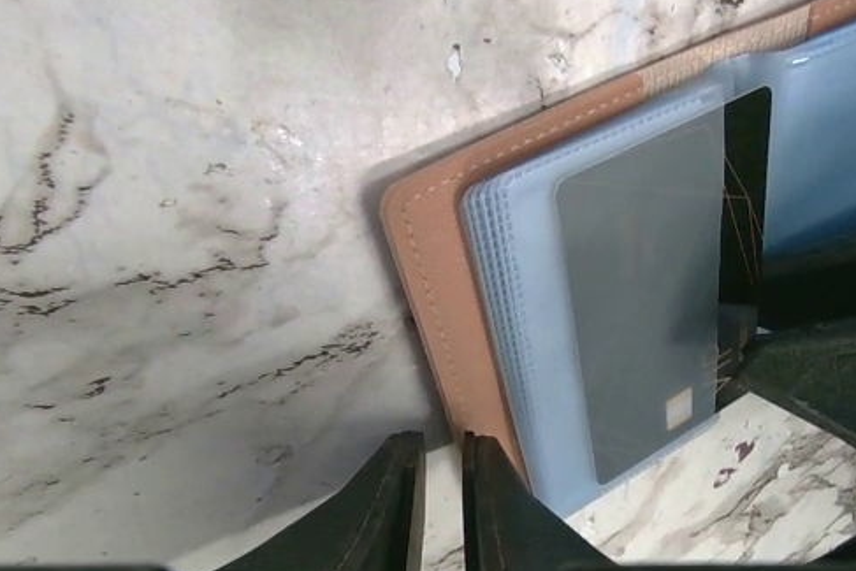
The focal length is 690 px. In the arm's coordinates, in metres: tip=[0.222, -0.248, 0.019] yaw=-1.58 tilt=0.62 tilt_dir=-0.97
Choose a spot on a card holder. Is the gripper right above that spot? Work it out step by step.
Card holder: pixel (593, 236)
Going straight down, the gripper lands at: (428, 433)
Gap right in the picture ≈ 0.031 m
Gap up in the picture ≈ 0.045 m
Picture right, in the arm's axes = (cos(yaw), sin(yaw)) = (cos(-1.58), sin(-1.58)) = (-0.009, -1.000)
Picture up, in the arm's axes = (-sin(yaw), cos(yaw)) = (1.000, -0.009)
Move = gap right × picture right + gap up × picture up = 0.031 × (-0.009, -1.000) + 0.045 × (1.000, -0.009) = (0.045, -0.031) m
Goal = tip + move = (0.222, -0.248) + (0.045, -0.031) = (0.267, -0.279) m
Length of the move = √(0.045² + (-0.031)²) = 0.055 m
Lined up (within 0.02 m)? 0.055 ≥ 0.02, so no
